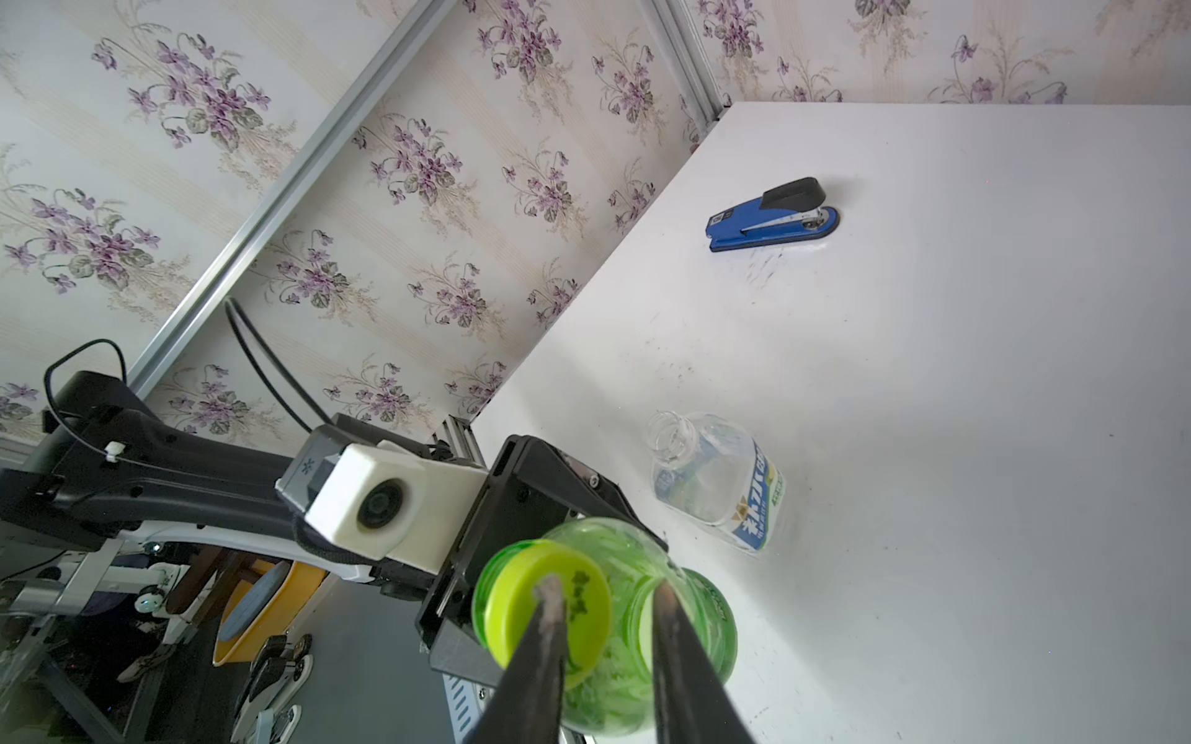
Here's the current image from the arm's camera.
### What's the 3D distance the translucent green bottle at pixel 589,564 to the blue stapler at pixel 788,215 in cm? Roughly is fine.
I get 49 centimetres.

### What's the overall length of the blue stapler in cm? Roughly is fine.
It's 14 centimetres long.

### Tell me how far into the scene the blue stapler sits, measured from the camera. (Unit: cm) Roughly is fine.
Estimated at 48 centimetres.

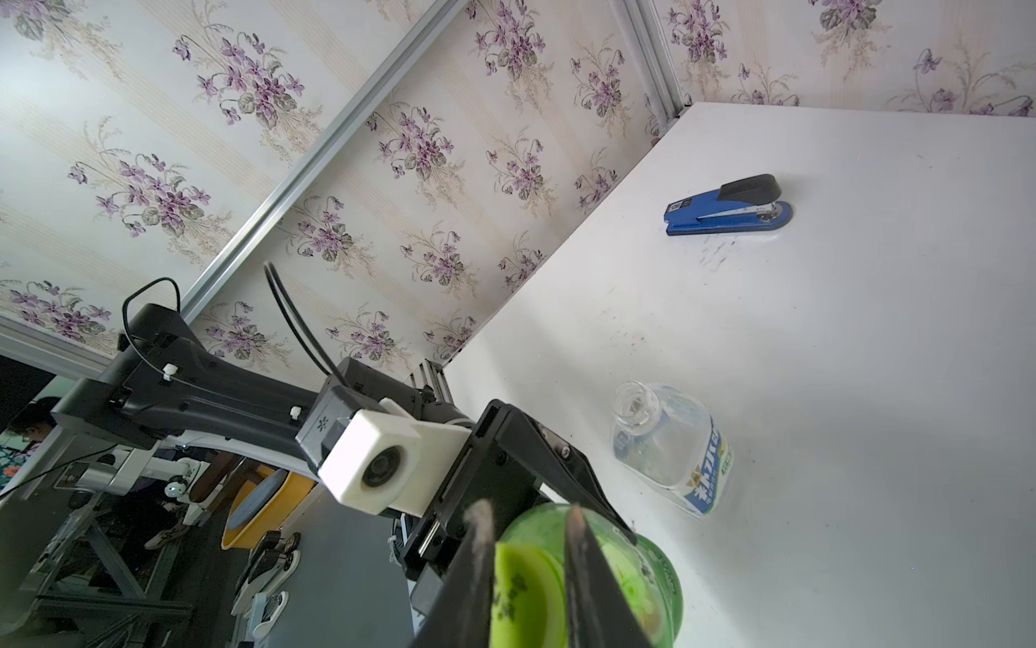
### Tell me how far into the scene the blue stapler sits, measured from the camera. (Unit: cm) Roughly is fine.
Estimated at 47 centimetres.

